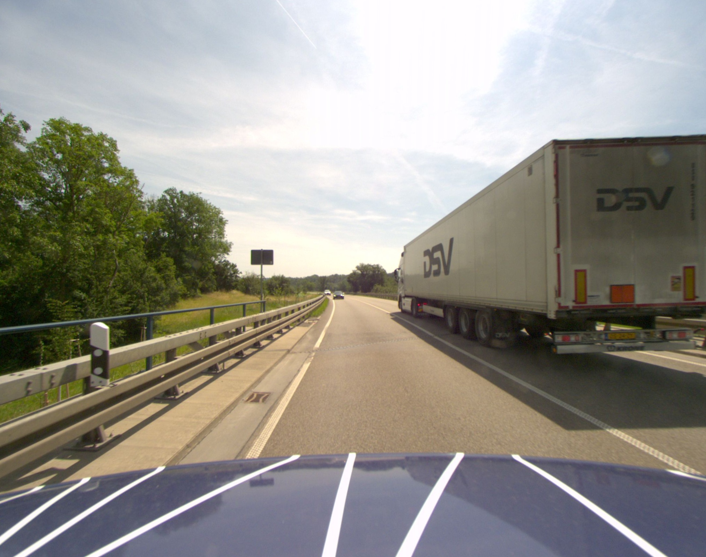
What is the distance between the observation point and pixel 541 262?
18.1 feet

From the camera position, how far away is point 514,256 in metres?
6.40

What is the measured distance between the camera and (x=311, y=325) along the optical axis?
14941 millimetres

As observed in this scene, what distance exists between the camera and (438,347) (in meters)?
8.56

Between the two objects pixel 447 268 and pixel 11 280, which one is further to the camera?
pixel 11 280

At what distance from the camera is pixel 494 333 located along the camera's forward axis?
7440 mm

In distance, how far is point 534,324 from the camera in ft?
19.5

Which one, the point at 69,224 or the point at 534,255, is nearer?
the point at 534,255

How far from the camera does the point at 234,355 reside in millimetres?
5730

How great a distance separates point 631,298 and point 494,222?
3785 millimetres

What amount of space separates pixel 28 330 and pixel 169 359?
101 ft

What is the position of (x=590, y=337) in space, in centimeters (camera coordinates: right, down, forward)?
(355, 88, 473)

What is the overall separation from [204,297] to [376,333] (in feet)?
190

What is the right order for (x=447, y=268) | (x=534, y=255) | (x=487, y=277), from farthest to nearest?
(x=447, y=268)
(x=487, y=277)
(x=534, y=255)

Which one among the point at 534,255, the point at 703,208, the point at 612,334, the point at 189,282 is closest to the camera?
the point at 703,208

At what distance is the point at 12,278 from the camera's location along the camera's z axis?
25351mm

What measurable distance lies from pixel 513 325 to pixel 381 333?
5.38m

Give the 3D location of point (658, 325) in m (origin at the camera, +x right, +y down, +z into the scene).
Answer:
(3.59, 0.56, 3.72)

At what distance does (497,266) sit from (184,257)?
60.3m

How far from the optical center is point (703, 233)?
3729mm

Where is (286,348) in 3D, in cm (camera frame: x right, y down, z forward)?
(-186, 199, 884)

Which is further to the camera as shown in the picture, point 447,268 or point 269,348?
point 447,268

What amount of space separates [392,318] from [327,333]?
19.5ft
